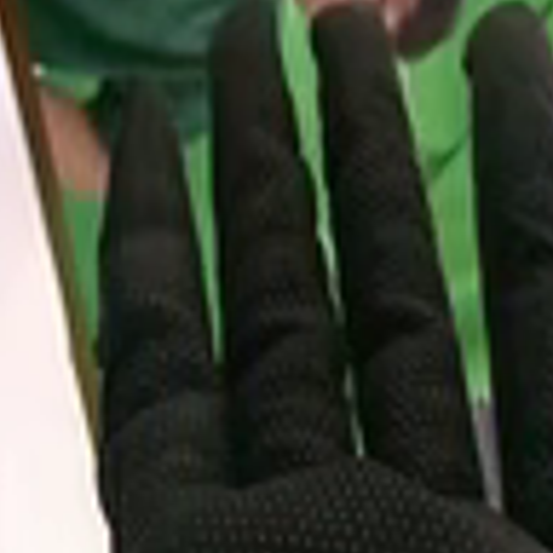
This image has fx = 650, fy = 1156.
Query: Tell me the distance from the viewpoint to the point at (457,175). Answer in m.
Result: 1.576 m.
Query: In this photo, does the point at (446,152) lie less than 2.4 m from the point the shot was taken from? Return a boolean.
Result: True
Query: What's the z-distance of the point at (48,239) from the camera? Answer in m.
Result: 0.506 m.
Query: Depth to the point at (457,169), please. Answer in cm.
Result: 157.3 cm.
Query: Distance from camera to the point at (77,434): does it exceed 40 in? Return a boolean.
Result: False
